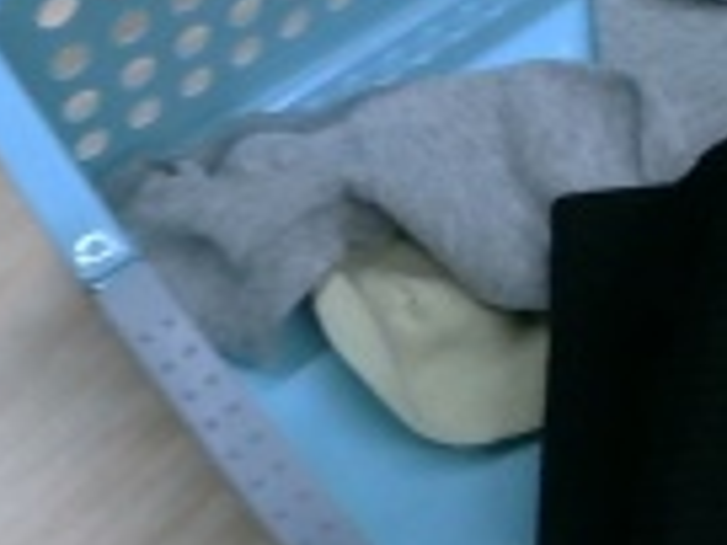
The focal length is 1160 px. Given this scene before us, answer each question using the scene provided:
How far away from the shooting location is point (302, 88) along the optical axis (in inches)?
12.09

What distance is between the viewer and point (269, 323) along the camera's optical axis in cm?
26.0

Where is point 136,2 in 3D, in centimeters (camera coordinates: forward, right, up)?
(24.5, -4.8, 5.7)

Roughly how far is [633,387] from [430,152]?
81 mm

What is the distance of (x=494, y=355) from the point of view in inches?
10.73

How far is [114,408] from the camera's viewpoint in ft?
0.88

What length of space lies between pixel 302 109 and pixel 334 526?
14.9cm

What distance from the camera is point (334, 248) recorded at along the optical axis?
26.7cm

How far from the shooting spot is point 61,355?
0.27 m

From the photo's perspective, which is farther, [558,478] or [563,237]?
[563,237]

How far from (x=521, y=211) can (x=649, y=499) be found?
0.09m

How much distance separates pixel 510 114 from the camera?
0.976 feet

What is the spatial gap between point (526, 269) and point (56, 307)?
0.11 metres

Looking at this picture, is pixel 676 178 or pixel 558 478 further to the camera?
pixel 676 178

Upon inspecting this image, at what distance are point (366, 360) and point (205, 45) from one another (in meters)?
0.08

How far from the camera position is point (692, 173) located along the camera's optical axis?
25.3cm

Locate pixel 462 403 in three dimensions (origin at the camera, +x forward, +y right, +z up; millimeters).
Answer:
(267, 23, -30)

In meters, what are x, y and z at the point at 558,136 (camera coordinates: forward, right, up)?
(0.292, 0.049, 0.034)

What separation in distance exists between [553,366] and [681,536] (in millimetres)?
52

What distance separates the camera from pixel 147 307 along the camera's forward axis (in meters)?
0.19
